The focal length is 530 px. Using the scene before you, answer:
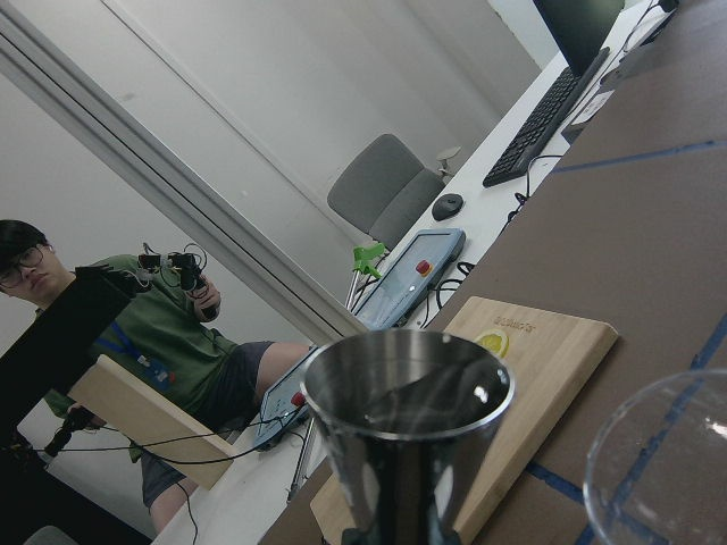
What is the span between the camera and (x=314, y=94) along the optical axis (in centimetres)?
265.6

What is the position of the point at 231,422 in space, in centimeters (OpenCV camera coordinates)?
(-38.8, 43.1, 154.5)

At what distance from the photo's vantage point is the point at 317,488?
2.209 ft

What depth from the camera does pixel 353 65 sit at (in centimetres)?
272.3

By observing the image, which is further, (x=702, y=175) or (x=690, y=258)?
(x=702, y=175)

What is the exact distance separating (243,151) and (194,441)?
164.2 cm

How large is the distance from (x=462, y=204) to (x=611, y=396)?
0.928 meters

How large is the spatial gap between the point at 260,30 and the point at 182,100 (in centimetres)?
52.1

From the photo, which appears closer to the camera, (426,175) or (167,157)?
(167,157)

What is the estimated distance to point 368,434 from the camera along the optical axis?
0.441 feet

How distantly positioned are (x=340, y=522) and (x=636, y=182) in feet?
1.662

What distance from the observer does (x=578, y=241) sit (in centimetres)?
62.0

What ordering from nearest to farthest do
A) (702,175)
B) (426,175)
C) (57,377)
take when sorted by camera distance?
1. (702,175)
2. (57,377)
3. (426,175)

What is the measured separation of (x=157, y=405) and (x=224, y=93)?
174.4cm

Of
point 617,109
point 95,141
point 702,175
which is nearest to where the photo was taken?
point 702,175

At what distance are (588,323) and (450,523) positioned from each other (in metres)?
0.384

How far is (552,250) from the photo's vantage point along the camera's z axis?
64.9 cm

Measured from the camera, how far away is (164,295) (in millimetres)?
1671

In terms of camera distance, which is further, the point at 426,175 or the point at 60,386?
the point at 426,175

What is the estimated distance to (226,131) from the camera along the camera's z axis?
251.3 centimetres

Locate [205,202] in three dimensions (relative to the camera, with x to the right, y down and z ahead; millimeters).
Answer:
(-187, -86, 622)

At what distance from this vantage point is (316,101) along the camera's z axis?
2662 mm

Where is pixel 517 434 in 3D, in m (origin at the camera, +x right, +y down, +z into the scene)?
(0.133, 0.137, 0.457)
